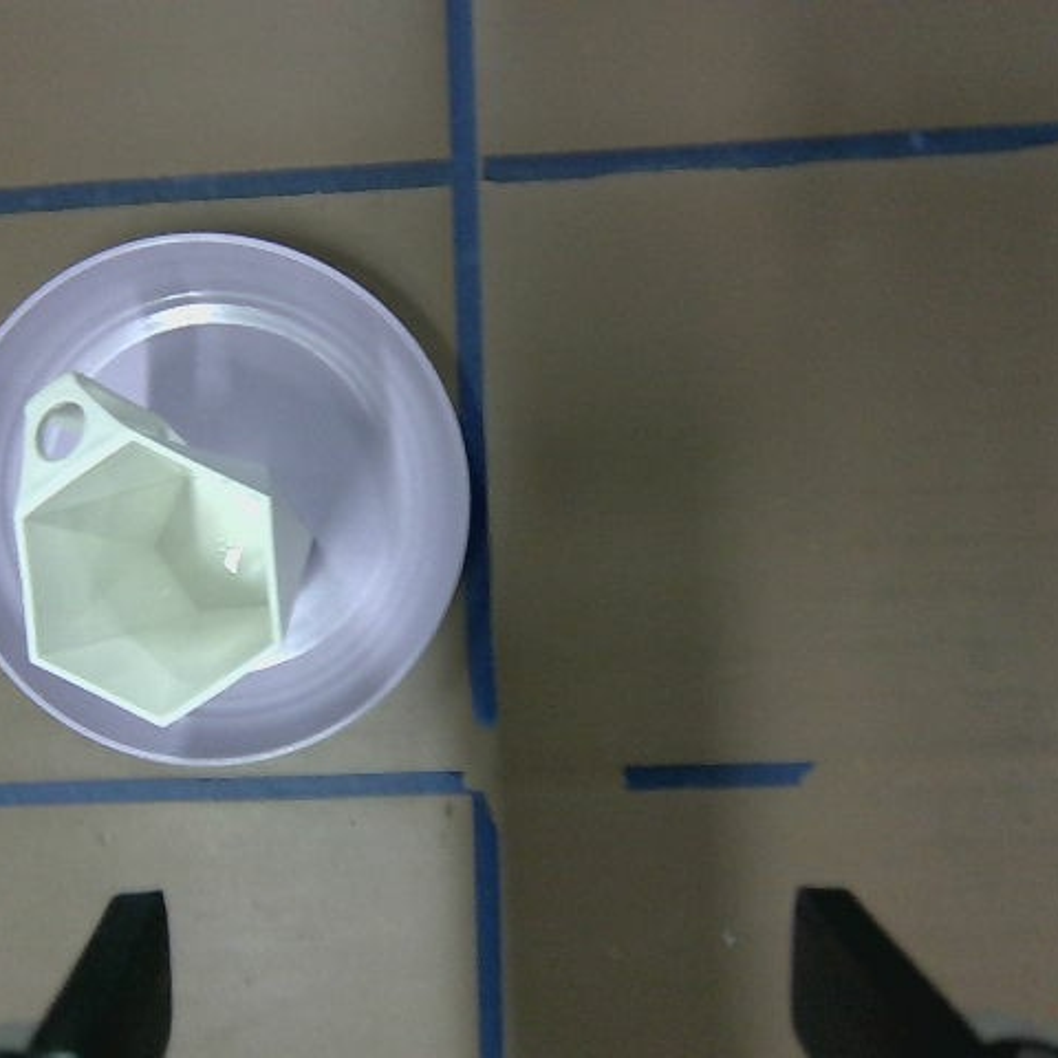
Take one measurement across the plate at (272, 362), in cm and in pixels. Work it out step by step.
Actual size ~ 19.9 cm
Edges: (204, 234), (204, 763)
Apparent size = 763 - 234 = 529 px
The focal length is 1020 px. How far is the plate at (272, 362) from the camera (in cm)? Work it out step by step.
Distance = focal length * actual size / apparent size = 1020 * 19.9 / 529 = 38.4 cm
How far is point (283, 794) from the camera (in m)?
0.419
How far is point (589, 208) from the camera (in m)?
0.385
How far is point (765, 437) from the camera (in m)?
0.391
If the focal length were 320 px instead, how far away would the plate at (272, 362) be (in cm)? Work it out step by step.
Distance = focal length * actual size / apparent size = 320 * 19.9 / 529 = 12.0 cm
